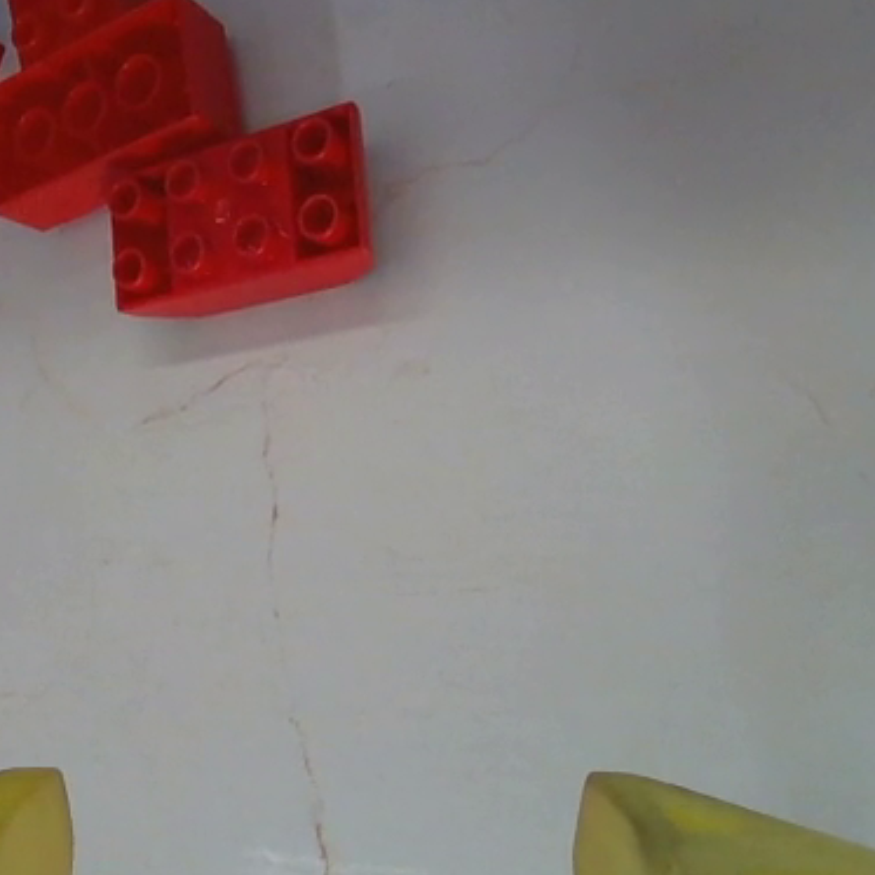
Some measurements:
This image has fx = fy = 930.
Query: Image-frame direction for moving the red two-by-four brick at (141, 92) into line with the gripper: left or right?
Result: Right
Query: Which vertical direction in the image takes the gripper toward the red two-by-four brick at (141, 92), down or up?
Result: Up
